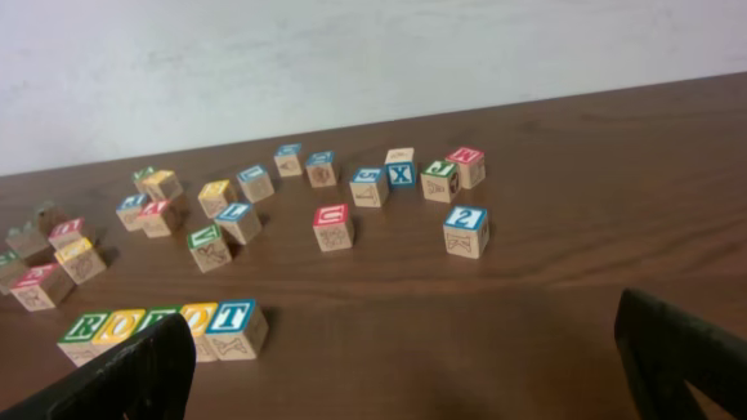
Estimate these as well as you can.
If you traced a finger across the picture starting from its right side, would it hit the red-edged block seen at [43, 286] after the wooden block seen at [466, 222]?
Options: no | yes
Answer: yes
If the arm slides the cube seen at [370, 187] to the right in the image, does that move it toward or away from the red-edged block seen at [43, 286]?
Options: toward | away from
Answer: away from
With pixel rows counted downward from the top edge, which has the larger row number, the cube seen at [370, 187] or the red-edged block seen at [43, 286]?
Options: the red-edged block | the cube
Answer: the red-edged block
